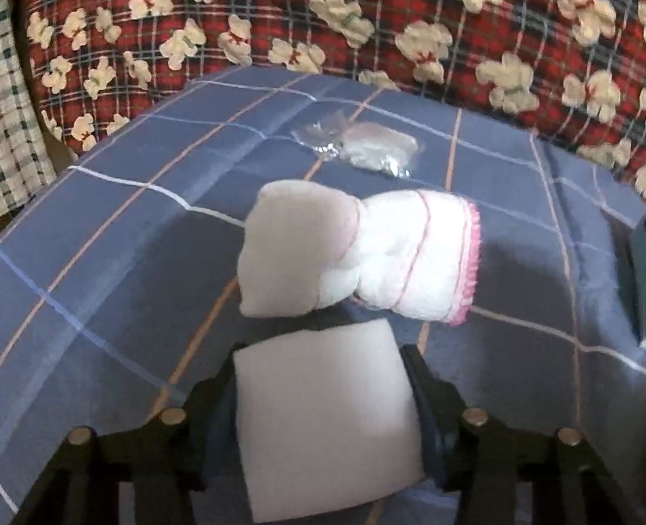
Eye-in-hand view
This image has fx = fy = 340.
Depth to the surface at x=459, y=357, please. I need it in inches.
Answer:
5.3
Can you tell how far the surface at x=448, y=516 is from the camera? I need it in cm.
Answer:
8.9
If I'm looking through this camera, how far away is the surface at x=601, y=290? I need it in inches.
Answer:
6.5
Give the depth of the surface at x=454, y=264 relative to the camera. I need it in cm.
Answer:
13.2
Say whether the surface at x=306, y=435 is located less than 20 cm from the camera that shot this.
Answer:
yep
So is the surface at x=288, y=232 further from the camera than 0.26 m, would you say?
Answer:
nope
